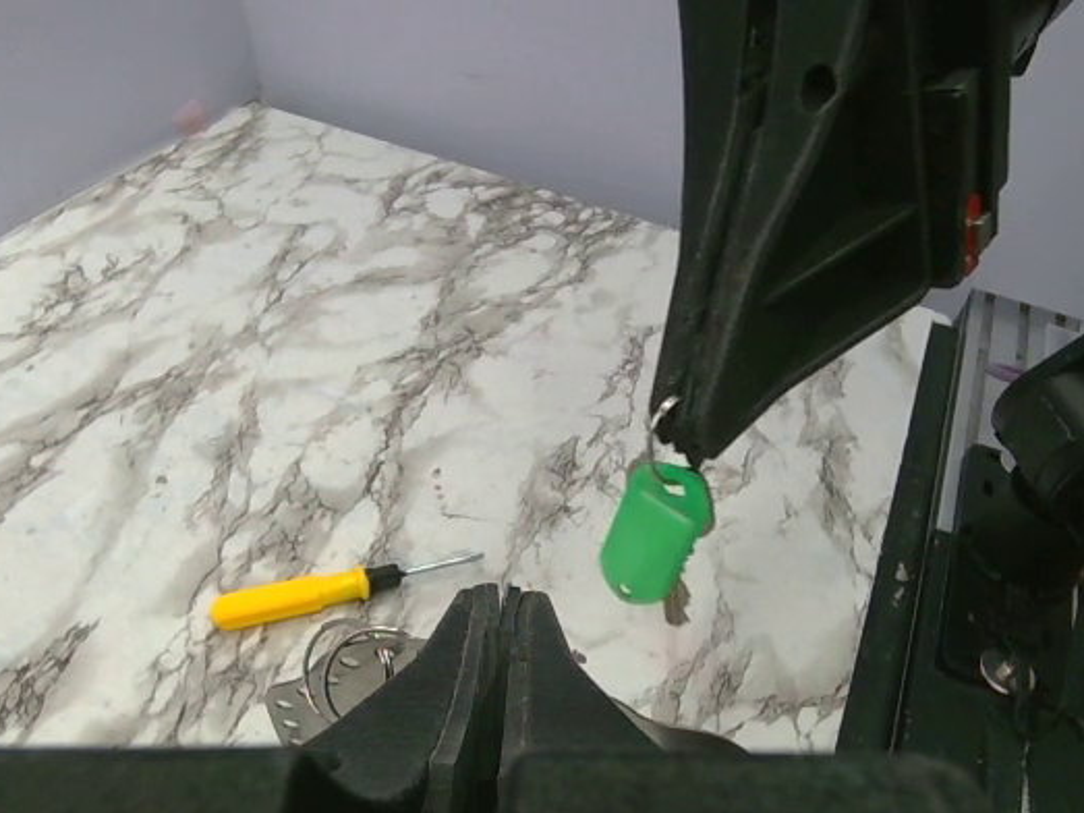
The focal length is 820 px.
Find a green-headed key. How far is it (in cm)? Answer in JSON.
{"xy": [658, 536], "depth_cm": 20.3}
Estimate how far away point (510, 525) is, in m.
0.494
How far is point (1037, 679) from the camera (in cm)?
44.5
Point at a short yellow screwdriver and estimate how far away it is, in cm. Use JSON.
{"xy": [299, 598], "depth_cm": 43.0}
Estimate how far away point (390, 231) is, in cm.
69.8
